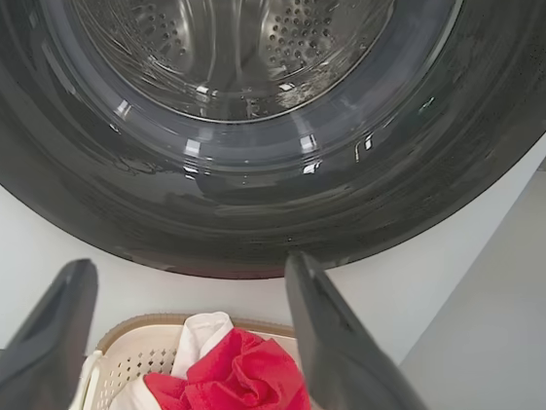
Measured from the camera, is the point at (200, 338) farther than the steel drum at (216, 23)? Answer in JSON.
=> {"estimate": true}
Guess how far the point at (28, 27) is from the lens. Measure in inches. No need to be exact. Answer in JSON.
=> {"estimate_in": 13}
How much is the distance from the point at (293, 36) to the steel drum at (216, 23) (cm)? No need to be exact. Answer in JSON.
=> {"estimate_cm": 7}
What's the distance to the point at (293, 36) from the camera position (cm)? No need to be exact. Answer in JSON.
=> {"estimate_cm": 41}
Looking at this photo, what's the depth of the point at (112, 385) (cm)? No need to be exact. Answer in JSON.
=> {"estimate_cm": 49}
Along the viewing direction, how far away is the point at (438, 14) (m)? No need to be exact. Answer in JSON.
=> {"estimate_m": 0.38}
